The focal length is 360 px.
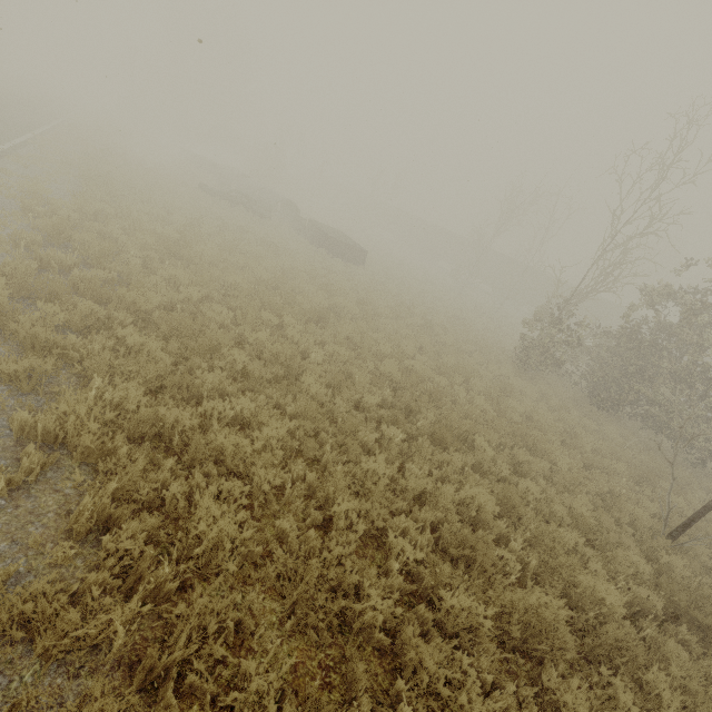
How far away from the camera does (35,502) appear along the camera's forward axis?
3.50m

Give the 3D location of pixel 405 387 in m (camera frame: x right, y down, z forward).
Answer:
(1.32, 0.84, 9.48)

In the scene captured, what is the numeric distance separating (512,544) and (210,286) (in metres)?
8.88

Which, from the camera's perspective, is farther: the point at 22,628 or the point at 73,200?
the point at 73,200

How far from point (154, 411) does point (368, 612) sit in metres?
3.80

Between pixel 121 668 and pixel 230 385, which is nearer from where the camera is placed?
pixel 121 668

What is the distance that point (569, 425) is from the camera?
12312mm

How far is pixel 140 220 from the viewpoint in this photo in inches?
443

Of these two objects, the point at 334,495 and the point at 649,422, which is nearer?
the point at 334,495

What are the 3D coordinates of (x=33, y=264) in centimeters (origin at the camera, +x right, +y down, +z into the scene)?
(-632, -180, 699)

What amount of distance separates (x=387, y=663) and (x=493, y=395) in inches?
365

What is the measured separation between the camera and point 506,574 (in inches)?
217

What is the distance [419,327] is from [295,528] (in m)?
12.4

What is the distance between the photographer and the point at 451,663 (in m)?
3.69

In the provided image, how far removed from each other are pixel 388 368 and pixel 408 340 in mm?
3145

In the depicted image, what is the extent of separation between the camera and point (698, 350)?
11.9m

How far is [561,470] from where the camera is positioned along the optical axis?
9.20 m

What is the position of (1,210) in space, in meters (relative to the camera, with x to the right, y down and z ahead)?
(-8.63, -3.54, 8.67)

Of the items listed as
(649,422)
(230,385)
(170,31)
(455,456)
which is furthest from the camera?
(170,31)

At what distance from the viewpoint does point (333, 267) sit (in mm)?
19609

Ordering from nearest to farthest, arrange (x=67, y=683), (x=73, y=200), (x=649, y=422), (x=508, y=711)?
(x=67, y=683) < (x=508, y=711) < (x=73, y=200) < (x=649, y=422)

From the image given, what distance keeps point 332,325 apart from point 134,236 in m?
6.55
